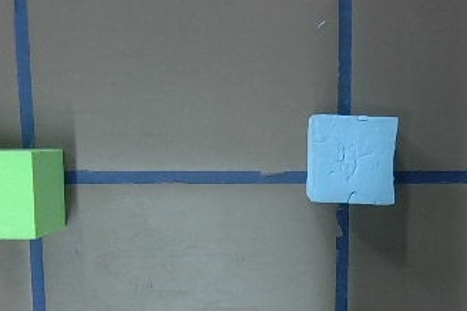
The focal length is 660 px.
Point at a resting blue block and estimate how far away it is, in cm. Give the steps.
Location: (350, 149)
Edge pixels: (349, 203), (353, 116)
Size in pixels = √((353 - 349)² + (203 - 116)²) = 87 px
Actual size ≈ 5.9 cm
Distance = focal length × actual size / size in pixels = 660 × 5.9 / 87 = 44.8 cm
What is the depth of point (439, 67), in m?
0.500
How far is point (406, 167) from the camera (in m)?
0.511
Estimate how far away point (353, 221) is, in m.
0.517
